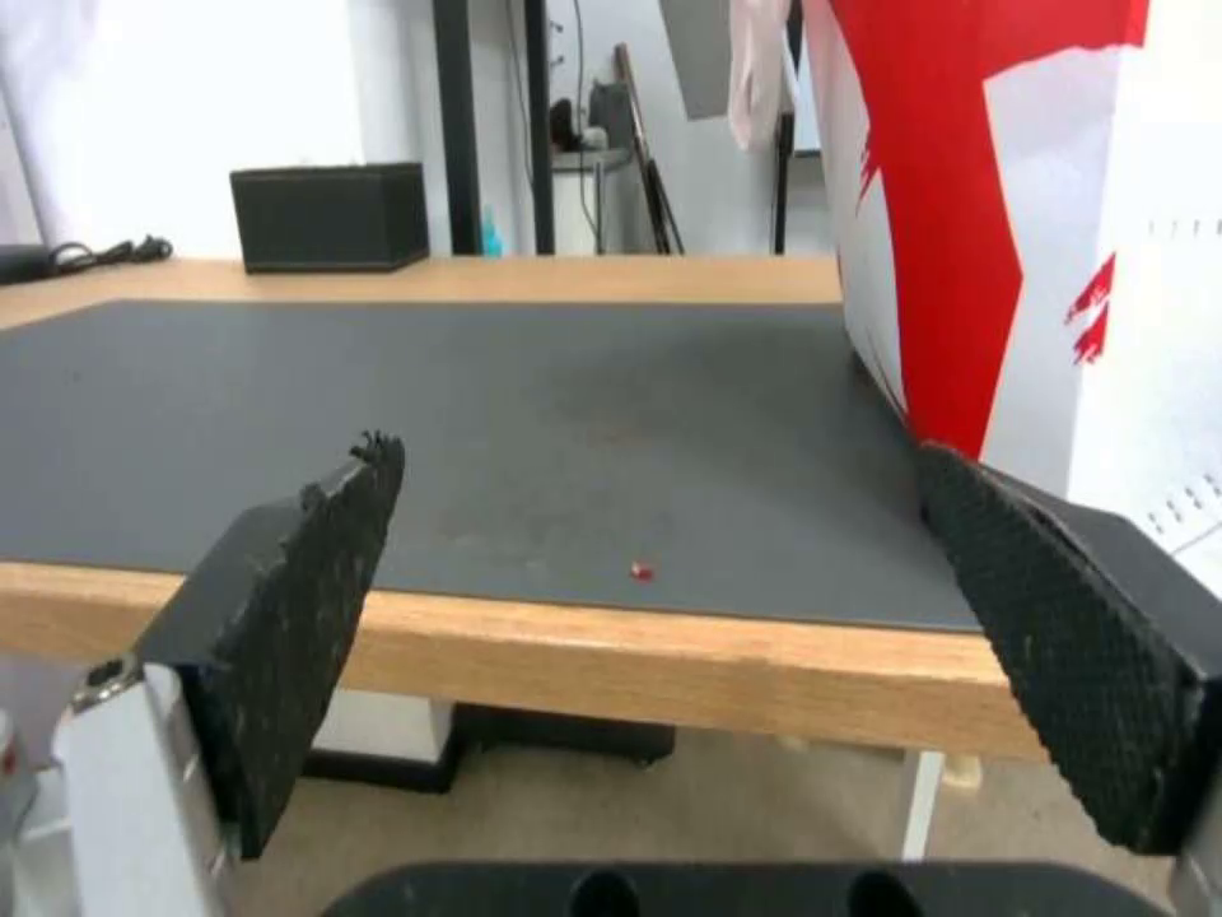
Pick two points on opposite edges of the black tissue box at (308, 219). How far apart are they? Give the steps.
Real size: about 22.7 cm
Endpoints: (239, 223), (425, 215)
Size in the image = sqrt((425 - 239)^2 + (223 - 215)^2) = 186 px
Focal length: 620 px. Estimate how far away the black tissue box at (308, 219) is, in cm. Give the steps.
Depth = focal length * real size / size in the image = 620 * 22.7 / 186 = 75.7 cm
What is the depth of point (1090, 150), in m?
0.17
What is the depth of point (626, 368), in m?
0.45
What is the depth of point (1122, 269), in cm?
17.9
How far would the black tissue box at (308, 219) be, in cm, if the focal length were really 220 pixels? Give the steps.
Depth = focal length * real size / size in the image = 220 * 22.7 / 186 = 26.8 cm
